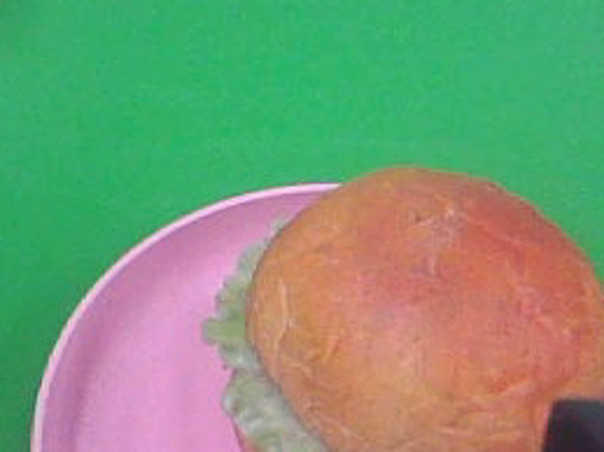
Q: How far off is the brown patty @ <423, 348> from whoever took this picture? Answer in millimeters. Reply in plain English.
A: Seen from the camera, the brown patty @ <423, 348> lies at a depth of 318 mm.
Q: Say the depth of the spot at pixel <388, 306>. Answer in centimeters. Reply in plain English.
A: In camera coordinates, the spot at pixel <388, 306> has a depth of 32 cm.
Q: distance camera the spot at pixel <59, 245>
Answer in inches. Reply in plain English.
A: Looking through the camera, the spot at pixel <59, 245> is about 18 in away.
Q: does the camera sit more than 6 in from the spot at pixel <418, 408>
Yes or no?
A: yes
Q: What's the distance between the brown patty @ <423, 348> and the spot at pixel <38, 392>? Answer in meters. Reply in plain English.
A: The vector from the brown patty @ <423, 348> to the spot at pixel <38, 392> has a length of 0.14 m.
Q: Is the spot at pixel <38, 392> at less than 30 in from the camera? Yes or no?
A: yes
